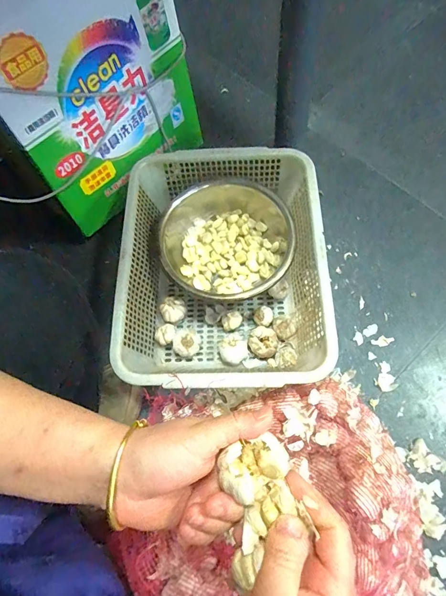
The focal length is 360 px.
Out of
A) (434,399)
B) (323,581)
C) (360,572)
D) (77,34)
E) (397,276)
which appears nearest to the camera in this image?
(323,581)

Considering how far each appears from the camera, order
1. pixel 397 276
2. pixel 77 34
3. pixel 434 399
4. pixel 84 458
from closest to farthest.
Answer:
pixel 84 458, pixel 77 34, pixel 434 399, pixel 397 276

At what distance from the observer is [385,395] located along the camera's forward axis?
0.675m

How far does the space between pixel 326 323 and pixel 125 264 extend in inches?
14.55

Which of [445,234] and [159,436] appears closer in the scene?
[159,436]

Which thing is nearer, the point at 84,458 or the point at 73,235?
the point at 84,458

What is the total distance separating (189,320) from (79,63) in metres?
0.489

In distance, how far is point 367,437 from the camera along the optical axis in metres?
0.551

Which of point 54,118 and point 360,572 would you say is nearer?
point 360,572

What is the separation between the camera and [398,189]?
841 mm

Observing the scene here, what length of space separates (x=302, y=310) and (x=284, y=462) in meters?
0.496

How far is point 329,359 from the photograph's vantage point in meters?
0.570

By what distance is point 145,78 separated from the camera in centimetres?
67.8

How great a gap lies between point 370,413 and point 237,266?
0.379m

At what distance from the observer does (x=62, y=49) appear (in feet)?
1.856

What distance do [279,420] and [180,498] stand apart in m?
0.342

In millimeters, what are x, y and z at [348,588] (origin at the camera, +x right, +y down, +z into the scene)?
(73, 169, 209)

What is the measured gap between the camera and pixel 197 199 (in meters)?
0.814

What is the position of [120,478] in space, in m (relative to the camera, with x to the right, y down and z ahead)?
(-0.068, 0.118, 0.236)

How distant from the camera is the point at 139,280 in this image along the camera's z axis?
694mm

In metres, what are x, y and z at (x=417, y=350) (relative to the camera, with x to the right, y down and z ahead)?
(0.379, 0.103, 0.700)

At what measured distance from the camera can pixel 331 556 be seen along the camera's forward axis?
0.717 ft

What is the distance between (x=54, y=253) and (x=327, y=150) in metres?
0.687
